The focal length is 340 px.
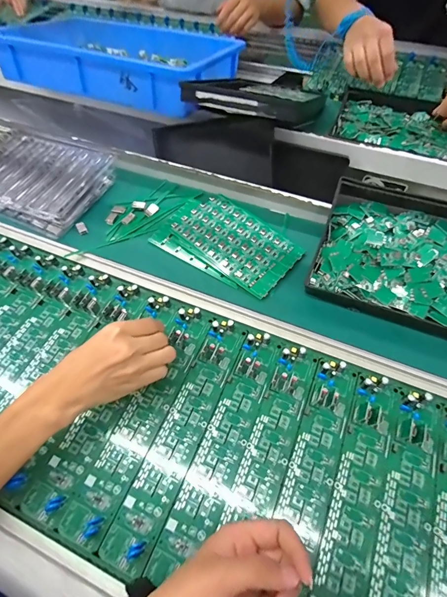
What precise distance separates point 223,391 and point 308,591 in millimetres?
197

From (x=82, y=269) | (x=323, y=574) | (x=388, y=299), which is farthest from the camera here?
(x=82, y=269)

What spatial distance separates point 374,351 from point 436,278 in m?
0.119

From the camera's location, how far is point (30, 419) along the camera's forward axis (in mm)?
318

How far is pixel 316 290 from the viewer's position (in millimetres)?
438

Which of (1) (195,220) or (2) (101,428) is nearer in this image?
(2) (101,428)

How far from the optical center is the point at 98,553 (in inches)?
12.71

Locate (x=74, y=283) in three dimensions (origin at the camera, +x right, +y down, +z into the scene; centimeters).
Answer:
(-21.6, -2.2, 48.9)

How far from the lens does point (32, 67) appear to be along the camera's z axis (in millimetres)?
641

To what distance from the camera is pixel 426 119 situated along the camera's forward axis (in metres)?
0.645

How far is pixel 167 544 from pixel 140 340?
197 mm

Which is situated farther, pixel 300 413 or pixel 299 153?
pixel 299 153

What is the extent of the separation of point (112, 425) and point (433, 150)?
25.75 inches

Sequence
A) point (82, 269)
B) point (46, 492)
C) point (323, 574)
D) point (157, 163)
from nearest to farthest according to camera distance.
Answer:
point (323, 574), point (46, 492), point (82, 269), point (157, 163)

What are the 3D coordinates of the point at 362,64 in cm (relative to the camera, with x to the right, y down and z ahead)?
(25.9, -43.4, 62.8)

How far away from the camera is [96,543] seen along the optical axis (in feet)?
1.071

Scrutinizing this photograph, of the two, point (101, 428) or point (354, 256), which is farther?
point (354, 256)

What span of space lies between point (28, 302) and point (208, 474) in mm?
338

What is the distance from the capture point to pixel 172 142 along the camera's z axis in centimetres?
61.9

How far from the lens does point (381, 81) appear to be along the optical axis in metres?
0.633

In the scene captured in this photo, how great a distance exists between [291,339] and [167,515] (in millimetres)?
240

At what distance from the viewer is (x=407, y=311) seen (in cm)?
41.3

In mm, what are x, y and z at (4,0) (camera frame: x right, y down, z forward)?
(-647, -879, 997)
